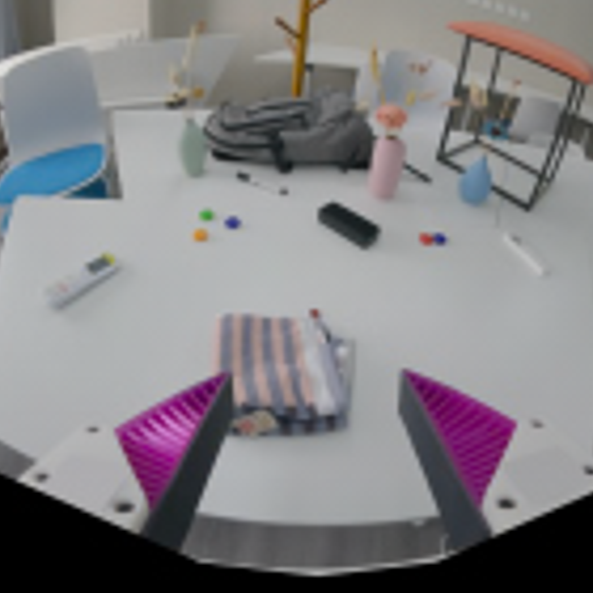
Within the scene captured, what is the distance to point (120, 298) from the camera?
0.596 m

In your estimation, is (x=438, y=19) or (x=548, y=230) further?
(x=438, y=19)

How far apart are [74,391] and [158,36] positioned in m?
2.837

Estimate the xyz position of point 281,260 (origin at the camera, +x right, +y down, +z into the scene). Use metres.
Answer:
(-0.028, -0.067, 0.693)

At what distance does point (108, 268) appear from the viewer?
619mm

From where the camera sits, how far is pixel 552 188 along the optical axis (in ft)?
3.345

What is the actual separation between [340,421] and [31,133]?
4.619 feet

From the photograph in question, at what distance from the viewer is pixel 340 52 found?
7.265 feet

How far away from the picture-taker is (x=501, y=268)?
2.338 ft

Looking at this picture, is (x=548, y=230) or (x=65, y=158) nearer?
(x=548, y=230)

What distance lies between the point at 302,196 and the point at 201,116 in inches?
25.13

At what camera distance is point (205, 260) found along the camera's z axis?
677 mm

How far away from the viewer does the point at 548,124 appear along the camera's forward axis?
2016 millimetres

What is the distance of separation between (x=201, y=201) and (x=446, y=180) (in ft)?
2.254

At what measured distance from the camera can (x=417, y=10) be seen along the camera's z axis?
6.704 feet

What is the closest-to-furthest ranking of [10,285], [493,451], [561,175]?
[493,451], [10,285], [561,175]

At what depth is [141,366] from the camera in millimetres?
513

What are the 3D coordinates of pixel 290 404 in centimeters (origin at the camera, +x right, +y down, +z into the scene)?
(-0.9, 13.5, 44.9)

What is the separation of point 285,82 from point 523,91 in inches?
77.35

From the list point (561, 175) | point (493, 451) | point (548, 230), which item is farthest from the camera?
point (561, 175)

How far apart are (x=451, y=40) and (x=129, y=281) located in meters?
2.882

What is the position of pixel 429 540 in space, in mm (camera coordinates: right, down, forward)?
(428, 861, 995)

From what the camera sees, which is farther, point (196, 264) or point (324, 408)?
point (196, 264)
